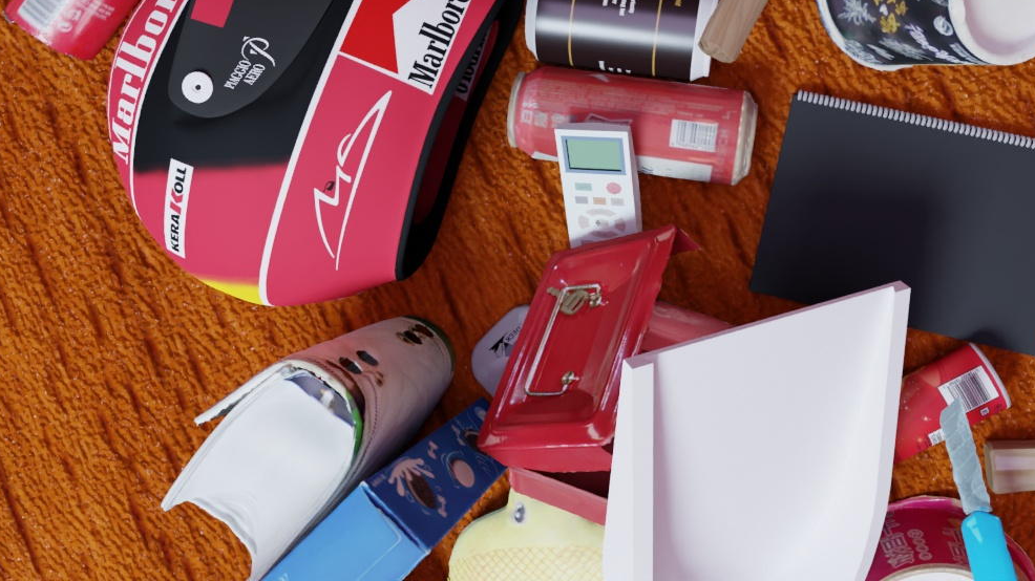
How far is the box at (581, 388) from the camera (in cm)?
64.1
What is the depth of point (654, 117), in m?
0.646
